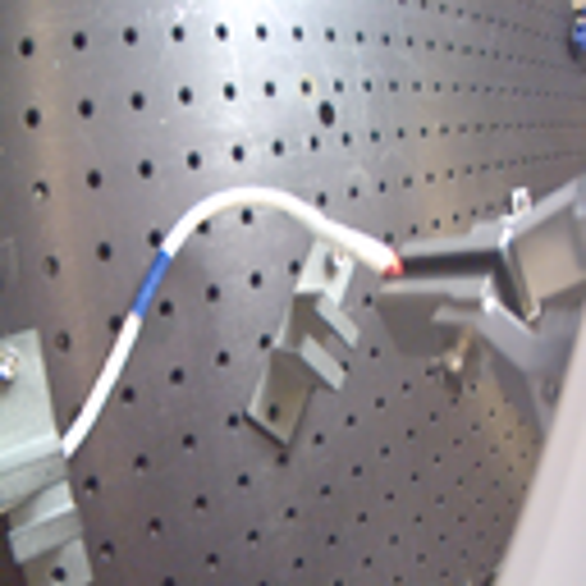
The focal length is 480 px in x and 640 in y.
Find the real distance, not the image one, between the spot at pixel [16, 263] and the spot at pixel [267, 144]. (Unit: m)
0.132
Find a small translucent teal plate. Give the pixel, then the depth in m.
not in the image
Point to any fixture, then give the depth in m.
[309, 345], 0.224 m
